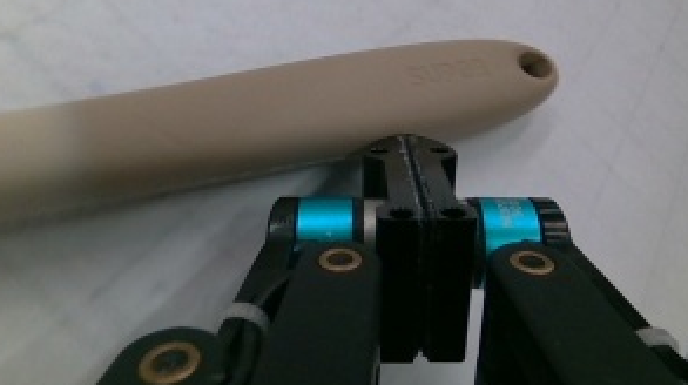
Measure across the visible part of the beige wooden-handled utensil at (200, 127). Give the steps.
True size: about 1.6 cm
Endpoints: (192, 82), (211, 182)
Apparent size = sqrt((211 - 192)^2 + (182 - 82)^2) = 102 px
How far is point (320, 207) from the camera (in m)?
0.08
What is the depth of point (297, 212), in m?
0.08
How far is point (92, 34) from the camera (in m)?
0.10
